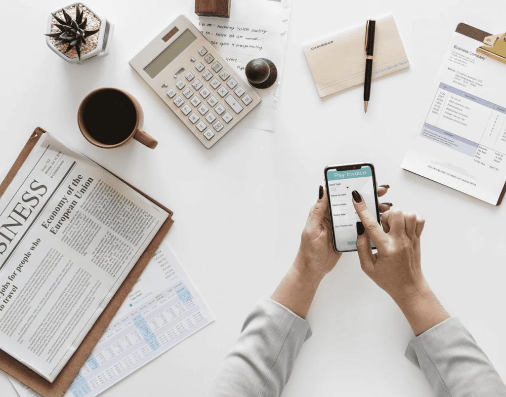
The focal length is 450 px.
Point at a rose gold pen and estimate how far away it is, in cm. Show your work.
Location: (369, 59)
Edge pixels: (365, 111), (371, 19)
Apparent span = sqrt((371 - 365)^2 + (111 - 19)^2) = 92 px
Actual span ≈ 13.8 cm
Depth = focal length * actual span / apparent span = 450 * 13.8 / 92 = 67.5 cm
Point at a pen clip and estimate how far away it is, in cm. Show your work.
Location: (366, 35)
Edge pixels: (365, 50), (367, 19)
Apparent span = sqrt((367 - 365)^2 + (50 - 19)^2) = 31 px
Actual span ≈ 4.7 cm
Depth = focal length * actual span / apparent span = 450 * 4.7 / 31 = 68.2 cm
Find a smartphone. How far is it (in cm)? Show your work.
Location: (344, 201)
Edge pixels: (343, 251), (353, 163)
Apparent span = sqrt((353 - 343)^2 + (251 - 163)^2) = 89 px
Actual span ≈ 12.7 cm
Depth = focal length * actual span / apparent span = 450 * 12.7 / 89 = 64.2 cm
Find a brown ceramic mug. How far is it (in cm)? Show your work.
Location: (111, 119)
Edge pixels: (80, 104), (157, 142)
Apparent span = sqrt((157 - 80)^2 + (142 - 104)^2) = 86 px
Actual span ≈ 12.5 cm
Depth = focal length * actual span / apparent span = 450 * 12.5 / 86 = 65.4 cm
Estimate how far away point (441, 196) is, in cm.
69.9
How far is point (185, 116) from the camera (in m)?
0.687
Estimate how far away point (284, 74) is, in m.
0.693
